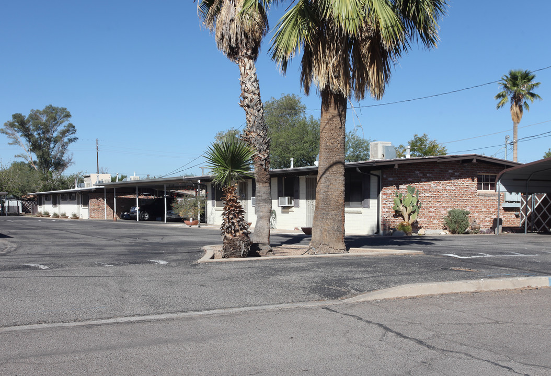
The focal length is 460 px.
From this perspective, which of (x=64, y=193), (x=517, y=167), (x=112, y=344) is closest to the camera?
(x=112, y=344)

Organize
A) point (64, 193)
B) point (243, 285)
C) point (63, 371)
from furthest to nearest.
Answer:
point (64, 193), point (243, 285), point (63, 371)

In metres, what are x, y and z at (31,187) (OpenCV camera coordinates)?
(-32.72, -0.04, 62.12)

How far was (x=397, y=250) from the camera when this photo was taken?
1247 cm

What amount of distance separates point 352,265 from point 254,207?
16796 millimetres

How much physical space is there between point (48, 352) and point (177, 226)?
2412 centimetres

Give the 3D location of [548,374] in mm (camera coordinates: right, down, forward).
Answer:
(2532, 1736, 4301)

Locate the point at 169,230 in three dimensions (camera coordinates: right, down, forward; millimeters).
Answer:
(-5485, 2197, 23875)

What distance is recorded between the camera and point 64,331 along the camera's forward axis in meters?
5.47

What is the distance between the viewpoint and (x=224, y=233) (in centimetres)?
1111

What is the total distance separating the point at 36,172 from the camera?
215ft

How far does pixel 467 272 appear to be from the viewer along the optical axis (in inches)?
369

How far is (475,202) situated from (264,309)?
61.0ft

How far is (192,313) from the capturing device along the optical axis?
639cm

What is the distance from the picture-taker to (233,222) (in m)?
11.0

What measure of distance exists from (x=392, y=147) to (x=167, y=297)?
18152 mm

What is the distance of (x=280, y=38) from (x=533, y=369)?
359 inches

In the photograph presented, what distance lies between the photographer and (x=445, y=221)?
845 inches

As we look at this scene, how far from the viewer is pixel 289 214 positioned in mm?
24734

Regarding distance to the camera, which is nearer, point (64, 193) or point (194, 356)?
point (194, 356)

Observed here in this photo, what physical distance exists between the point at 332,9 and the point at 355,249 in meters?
6.51

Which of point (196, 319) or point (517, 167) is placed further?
point (517, 167)

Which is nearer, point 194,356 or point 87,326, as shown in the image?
point 194,356
